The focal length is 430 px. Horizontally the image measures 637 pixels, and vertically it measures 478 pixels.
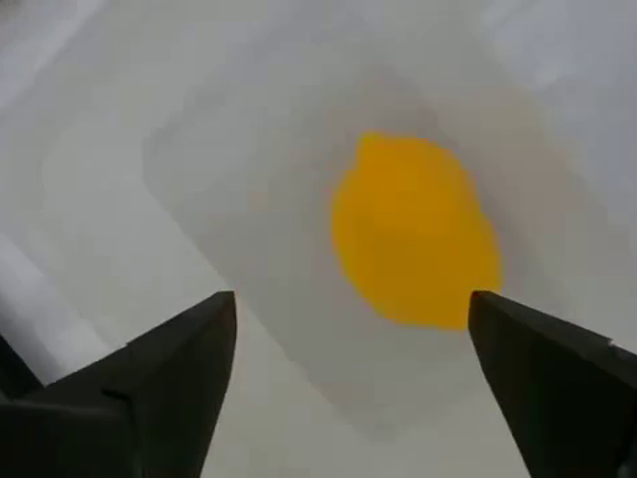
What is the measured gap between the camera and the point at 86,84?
6.78 inches

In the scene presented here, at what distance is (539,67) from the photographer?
15.4cm

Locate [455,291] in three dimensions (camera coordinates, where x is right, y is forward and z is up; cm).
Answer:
(5.5, 17.4, -2.1)

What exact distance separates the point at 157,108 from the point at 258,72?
4.4 centimetres

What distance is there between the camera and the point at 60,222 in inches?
7.38

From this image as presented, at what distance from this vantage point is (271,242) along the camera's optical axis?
17.9cm

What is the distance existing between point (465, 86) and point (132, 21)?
5.08 inches

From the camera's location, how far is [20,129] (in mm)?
180

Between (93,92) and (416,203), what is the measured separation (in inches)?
5.39

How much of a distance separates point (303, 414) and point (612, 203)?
0.15 meters

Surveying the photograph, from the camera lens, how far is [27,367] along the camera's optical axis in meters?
0.21

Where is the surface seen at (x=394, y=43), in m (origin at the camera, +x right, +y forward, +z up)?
(0.028, 0.157, 0.071)

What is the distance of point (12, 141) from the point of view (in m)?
0.18

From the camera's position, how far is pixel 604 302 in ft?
0.56

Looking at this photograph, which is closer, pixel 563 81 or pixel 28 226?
pixel 563 81

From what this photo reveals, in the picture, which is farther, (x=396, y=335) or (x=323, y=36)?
(x=396, y=335)
